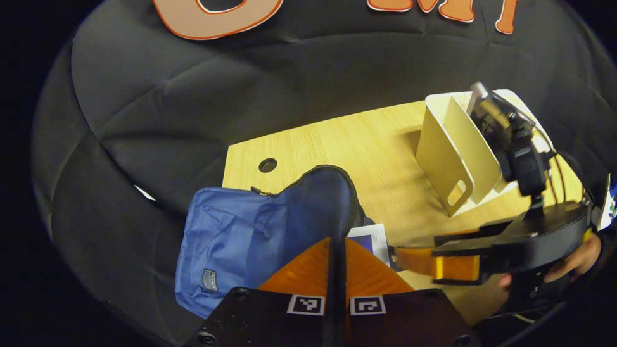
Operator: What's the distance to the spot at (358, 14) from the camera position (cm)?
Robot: 30.6 cm
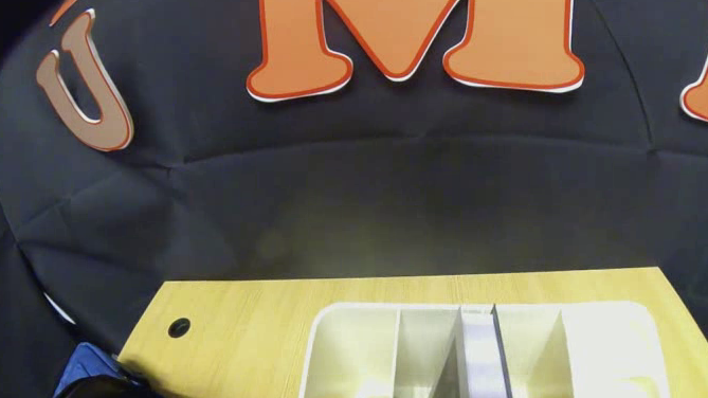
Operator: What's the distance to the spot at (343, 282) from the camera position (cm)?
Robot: 60.6 cm
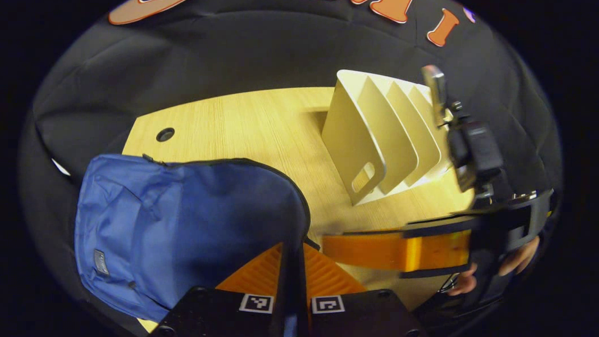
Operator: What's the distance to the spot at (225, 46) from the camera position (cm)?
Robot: 33.0 cm
